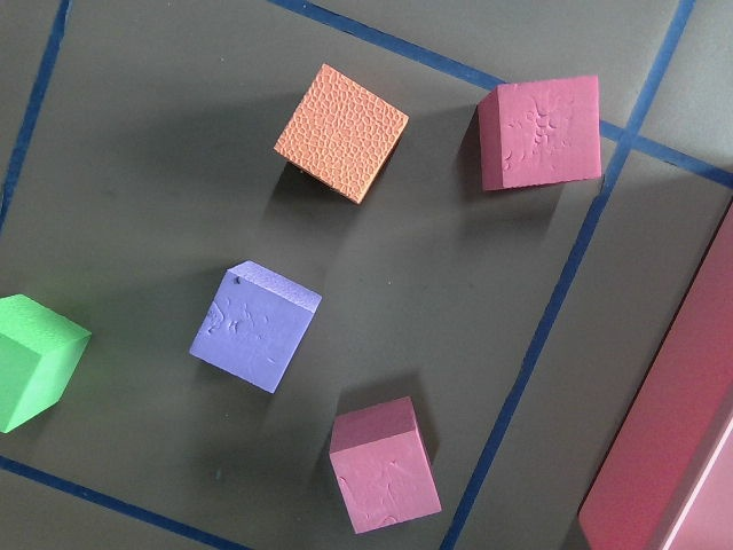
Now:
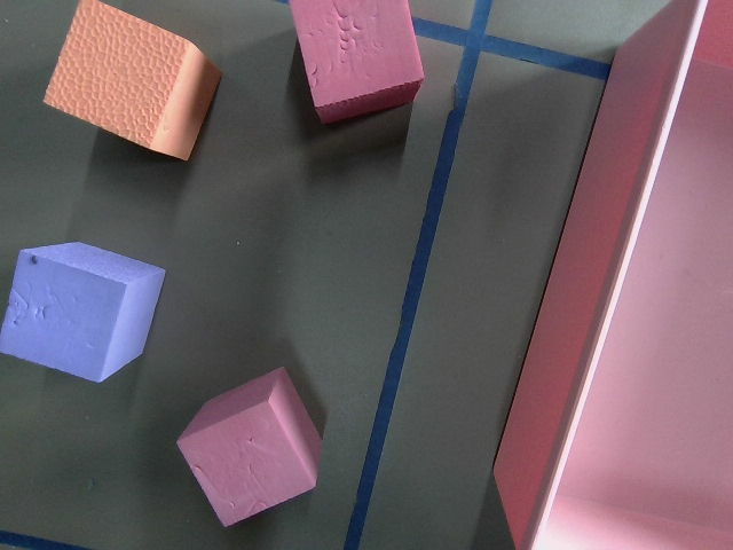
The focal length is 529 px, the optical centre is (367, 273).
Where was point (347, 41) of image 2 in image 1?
[541, 136]
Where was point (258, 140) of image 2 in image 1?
[424, 196]
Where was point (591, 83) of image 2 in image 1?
[722, 190]
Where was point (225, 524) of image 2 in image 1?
[356, 531]
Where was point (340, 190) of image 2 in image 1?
[488, 250]
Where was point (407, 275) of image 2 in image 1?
[532, 333]
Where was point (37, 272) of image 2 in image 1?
[238, 291]
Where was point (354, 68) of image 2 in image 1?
[542, 159]
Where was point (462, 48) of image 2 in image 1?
[615, 144]
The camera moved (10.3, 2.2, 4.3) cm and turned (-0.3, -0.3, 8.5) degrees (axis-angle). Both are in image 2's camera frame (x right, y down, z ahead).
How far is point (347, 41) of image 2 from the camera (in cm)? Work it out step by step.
In image 1: (541, 136)
Lens distortion: small
With the camera's turn undone = (541, 136) rotated by (0.3, 0.3, -8.5) degrees = (522, 108)
Parallax in x = 522 − 347 = 175 px
Pixels from centre = 522 − 367 = 155 px
Depth = (focal length × move right − pixels from centre × move ahead) / parallax = (529 × 10.3 − 155 × 4.3) / 175 = (5448.7 − 666.5) / 175 = 4782.2 / 175 = 27.3 cm
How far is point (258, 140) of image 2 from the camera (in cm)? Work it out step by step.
In image 1: (424, 196)
Lens distortion: small
With the camera's turn undone = (424, 196) rotated by (0.3, 0.3, -8.5) degrees = (415, 185)
Parallax in x = 415 − 258 = 157 px
Pixels from centre = 415 − 367 = 48 px
Depth = (focal length × move right − pixels from centre × move ahead) / parallax = (529 × 10.3 − 48 × 4.3) / 157 = (5448.7 − 206.4) / 157 = 5242.3 / 157 = 33.4 cm
